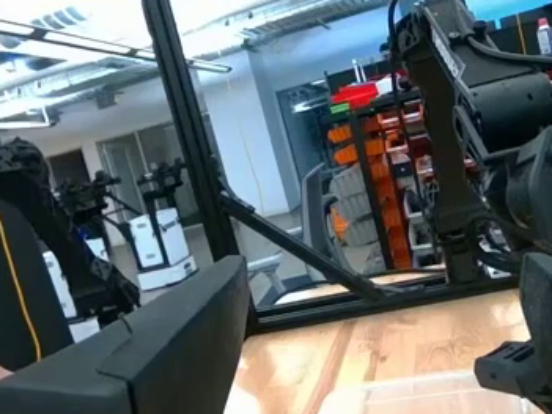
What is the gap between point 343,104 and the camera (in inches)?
102.52

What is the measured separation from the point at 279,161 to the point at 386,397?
4449mm

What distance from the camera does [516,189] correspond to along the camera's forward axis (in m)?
0.303

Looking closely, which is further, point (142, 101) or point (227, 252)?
point (142, 101)

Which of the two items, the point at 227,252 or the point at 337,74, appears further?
the point at 337,74

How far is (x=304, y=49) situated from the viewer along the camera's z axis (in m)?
4.767

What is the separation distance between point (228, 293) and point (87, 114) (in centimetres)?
512.8

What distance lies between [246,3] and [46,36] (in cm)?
158.3

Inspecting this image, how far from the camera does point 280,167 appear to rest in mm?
4874

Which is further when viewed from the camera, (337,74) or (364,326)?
(337,74)

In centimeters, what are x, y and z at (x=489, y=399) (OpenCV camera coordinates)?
(18.7, 16.7, 42.9)

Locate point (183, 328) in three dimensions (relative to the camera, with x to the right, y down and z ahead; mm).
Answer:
(-13, 17, 75)

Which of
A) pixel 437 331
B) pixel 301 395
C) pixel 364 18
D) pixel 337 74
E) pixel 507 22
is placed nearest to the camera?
pixel 301 395

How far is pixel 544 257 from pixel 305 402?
0.525m

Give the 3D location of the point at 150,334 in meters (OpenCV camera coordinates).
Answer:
(-0.017, 0.017, 0.073)

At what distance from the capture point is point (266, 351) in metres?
0.758

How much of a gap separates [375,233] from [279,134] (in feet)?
7.643

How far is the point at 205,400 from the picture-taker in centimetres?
8.4

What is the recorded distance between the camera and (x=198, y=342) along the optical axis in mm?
81

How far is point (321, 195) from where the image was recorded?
7.756ft

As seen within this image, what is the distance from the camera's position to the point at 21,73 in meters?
4.565

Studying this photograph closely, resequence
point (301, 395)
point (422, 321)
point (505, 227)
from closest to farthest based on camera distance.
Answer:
point (505, 227), point (301, 395), point (422, 321)
